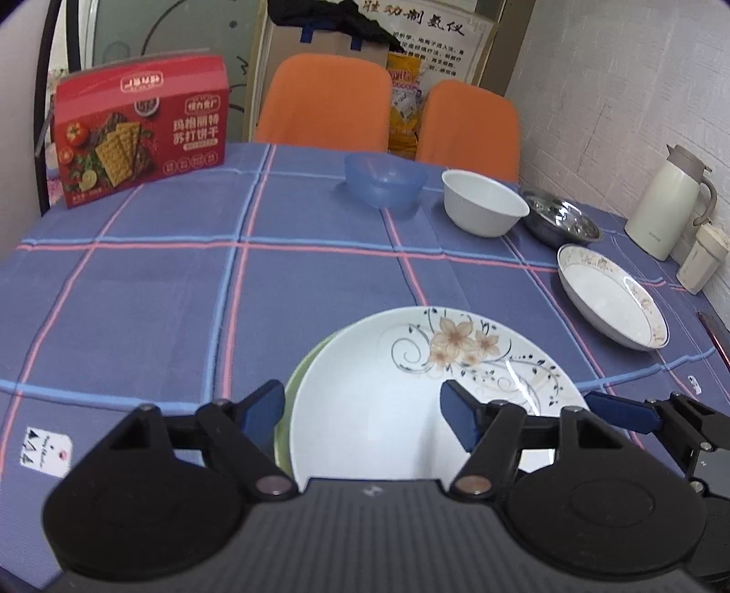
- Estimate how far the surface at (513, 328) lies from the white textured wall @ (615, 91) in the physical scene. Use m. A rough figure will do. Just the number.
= 1.00
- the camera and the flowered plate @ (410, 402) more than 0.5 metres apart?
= No.
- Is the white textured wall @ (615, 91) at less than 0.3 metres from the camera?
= No.
